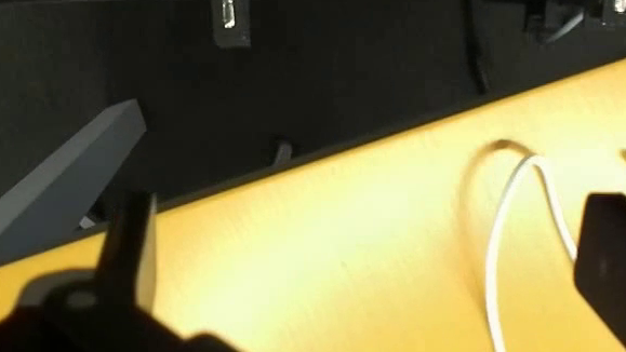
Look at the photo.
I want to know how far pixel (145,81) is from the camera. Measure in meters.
1.523 metres
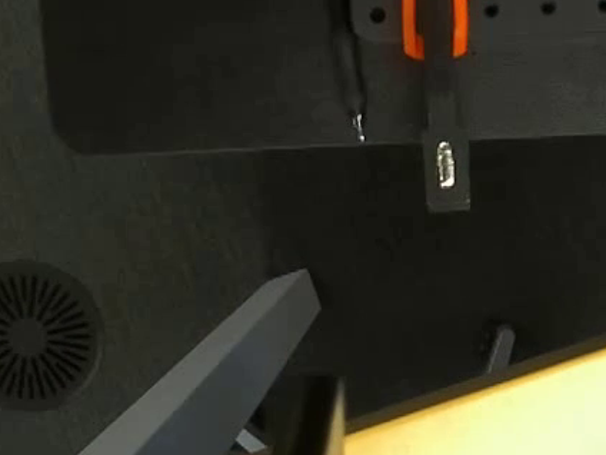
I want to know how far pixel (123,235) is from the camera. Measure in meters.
1.607 metres
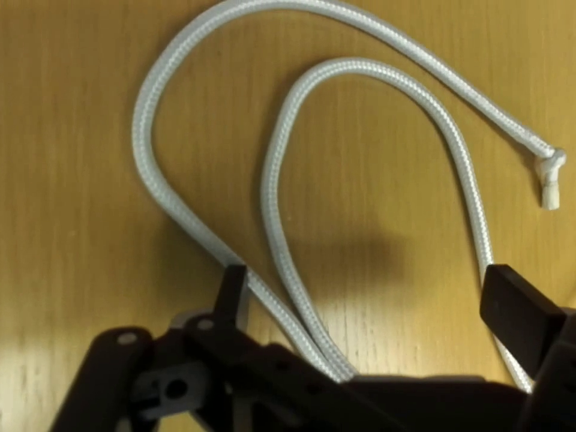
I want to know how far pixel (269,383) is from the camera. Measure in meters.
0.085 metres
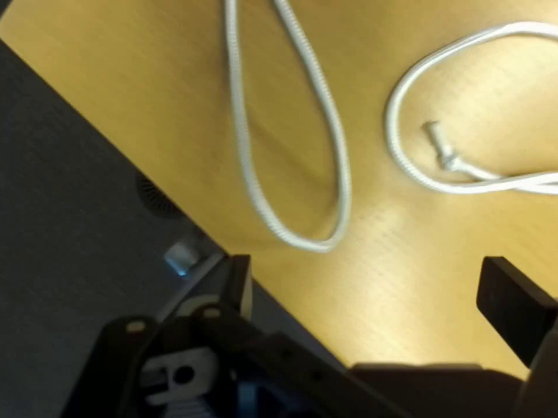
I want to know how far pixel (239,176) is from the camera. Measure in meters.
0.270 metres
